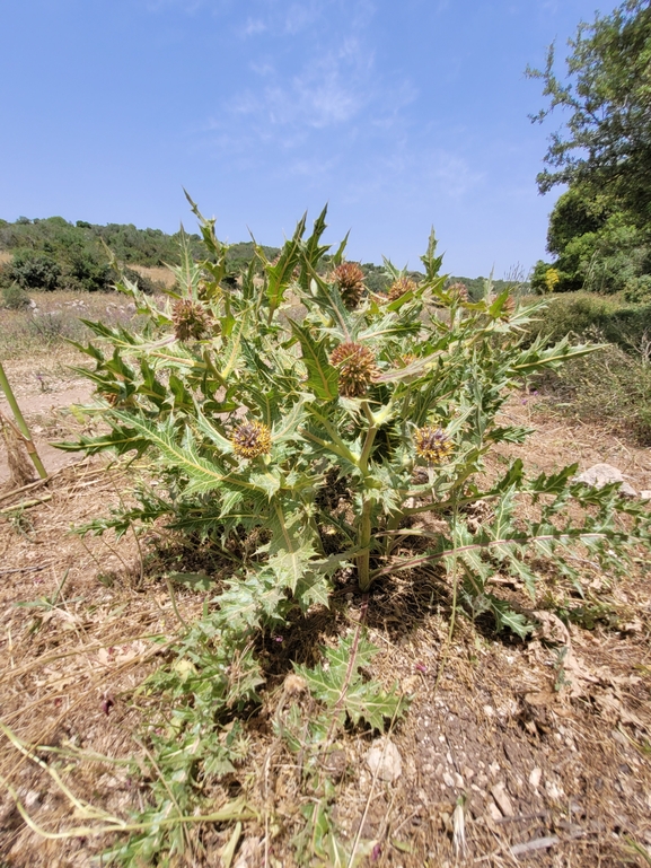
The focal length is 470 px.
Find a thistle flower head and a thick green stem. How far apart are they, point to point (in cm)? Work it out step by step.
Thistle flower head: at (354, 368), depth ≈ 67.8 cm
Thick green stem: at (364, 548), depth ≈ 80.3 cm
Gap in the image plane ≈ 29.2 cm
Depth gap = 80.3 − 67.8 = 12.5 cm
Straight-line distance = √(gap in the image plane² + depth gap²) = √(29.2² + 12.5²) = 31.8 cm
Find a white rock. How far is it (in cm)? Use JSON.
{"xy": [606, 479], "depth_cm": 125.0}
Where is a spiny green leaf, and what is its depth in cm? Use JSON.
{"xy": [317, 365], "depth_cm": 60.7}
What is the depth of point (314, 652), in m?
0.798
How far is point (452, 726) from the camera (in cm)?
69.4
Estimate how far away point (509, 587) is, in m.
0.919
